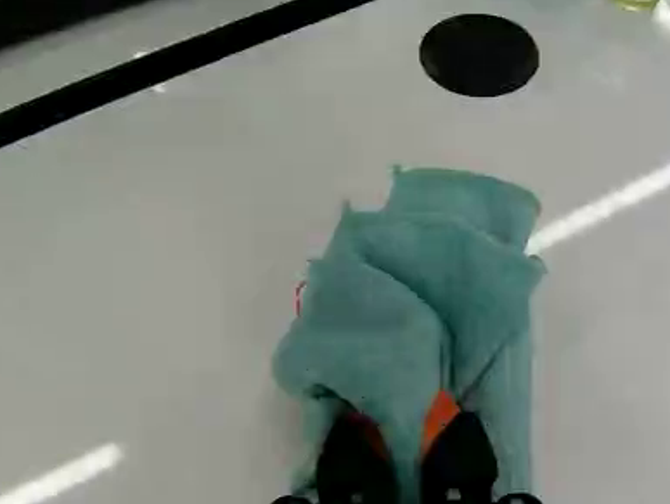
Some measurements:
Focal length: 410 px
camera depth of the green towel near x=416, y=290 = 15.6cm.
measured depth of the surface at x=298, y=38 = 37.1cm.
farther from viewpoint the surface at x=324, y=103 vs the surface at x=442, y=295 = The surface at x=324, y=103.
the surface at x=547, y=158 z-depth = 27.9cm.
